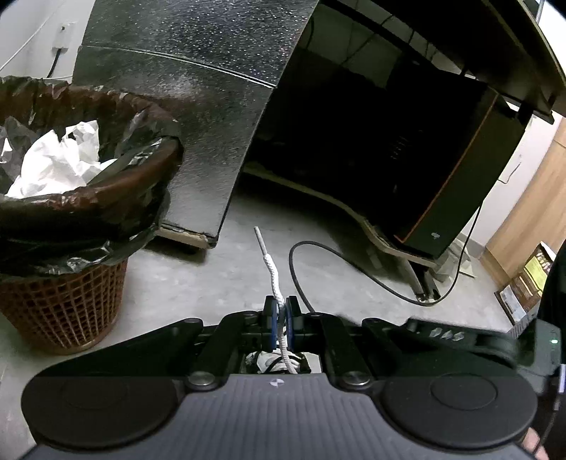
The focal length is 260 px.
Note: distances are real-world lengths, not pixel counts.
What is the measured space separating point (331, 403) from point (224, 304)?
39.9cm

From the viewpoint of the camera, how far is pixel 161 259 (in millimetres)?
441

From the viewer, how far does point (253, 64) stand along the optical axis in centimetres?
27.3

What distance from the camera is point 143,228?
0.18m

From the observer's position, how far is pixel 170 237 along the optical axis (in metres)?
0.41

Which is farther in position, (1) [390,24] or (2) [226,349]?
(1) [390,24]

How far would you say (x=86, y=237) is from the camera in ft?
0.41

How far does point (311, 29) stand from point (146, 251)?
72.3 cm

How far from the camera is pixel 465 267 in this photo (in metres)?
1.05

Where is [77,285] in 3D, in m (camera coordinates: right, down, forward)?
(-0.170, 0.041, 0.172)

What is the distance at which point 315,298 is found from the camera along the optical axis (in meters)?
0.53

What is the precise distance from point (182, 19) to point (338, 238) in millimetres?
670

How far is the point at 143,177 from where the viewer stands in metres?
0.15

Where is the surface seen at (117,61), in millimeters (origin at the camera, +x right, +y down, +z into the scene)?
(-210, -226, 237)

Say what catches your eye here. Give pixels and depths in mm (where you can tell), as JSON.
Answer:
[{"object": "brown mesh waste basket", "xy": [66, 307]}, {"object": "shoe", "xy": [275, 361]}, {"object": "dark desk panel", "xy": [198, 116], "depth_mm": 308}, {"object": "black cable", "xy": [365, 272]}, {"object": "black box", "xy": [442, 170], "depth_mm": 492}, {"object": "white shoelace", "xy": [275, 279]}]

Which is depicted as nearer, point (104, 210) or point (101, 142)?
point (104, 210)

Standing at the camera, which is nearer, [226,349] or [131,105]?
[226,349]

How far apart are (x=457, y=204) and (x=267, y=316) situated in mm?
618
